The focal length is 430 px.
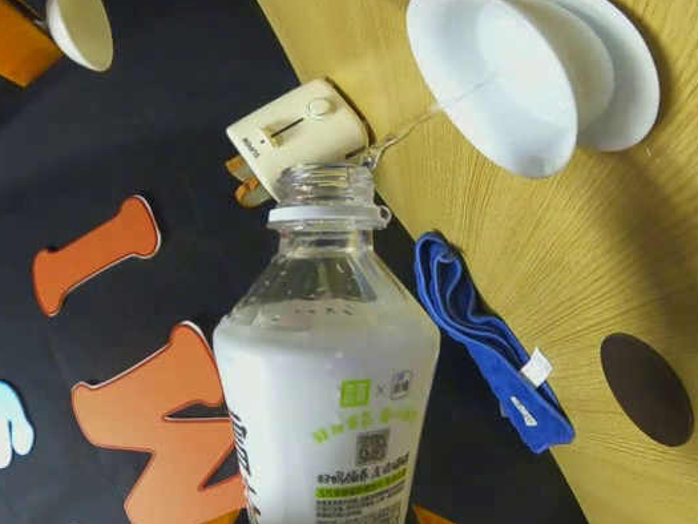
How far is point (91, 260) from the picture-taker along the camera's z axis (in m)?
0.621

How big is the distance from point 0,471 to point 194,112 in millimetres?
927

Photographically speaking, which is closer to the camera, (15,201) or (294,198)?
(294,198)

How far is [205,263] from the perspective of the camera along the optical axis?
60.6cm

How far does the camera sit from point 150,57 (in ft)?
1.933

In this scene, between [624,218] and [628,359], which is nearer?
[624,218]

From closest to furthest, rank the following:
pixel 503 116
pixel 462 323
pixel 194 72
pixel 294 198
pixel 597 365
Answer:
pixel 294 198 → pixel 503 116 → pixel 597 365 → pixel 462 323 → pixel 194 72

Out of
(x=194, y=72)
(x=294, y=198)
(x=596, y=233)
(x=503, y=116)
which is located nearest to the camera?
(x=294, y=198)

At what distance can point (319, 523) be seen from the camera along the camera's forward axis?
0.080 m

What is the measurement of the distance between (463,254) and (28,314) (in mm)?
735

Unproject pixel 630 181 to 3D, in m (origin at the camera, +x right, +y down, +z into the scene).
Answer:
(0.117, -0.044, 0.148)

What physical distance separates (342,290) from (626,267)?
169mm

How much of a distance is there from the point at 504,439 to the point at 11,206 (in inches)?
37.08

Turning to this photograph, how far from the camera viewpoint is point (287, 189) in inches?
3.90

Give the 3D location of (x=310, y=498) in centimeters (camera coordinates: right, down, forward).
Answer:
(-0.8, 5.8, 8.0)

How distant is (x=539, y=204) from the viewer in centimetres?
23.6

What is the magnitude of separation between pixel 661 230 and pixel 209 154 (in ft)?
2.112

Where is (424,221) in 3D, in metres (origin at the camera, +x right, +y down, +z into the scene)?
(0.090, -0.056, 0.499)

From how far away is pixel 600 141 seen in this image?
0.133m

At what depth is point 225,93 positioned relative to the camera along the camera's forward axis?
632 mm

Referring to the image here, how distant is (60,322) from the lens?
0.589m

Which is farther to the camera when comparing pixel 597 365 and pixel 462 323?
pixel 462 323

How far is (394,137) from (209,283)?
352 mm
